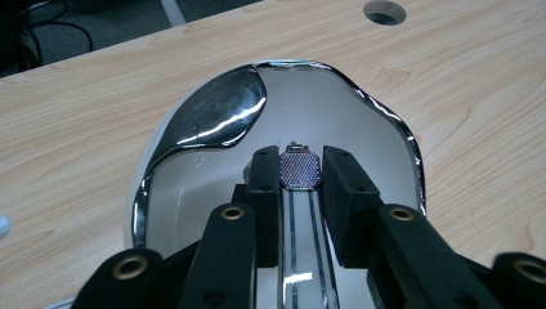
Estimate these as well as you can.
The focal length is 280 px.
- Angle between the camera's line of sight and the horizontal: 60°
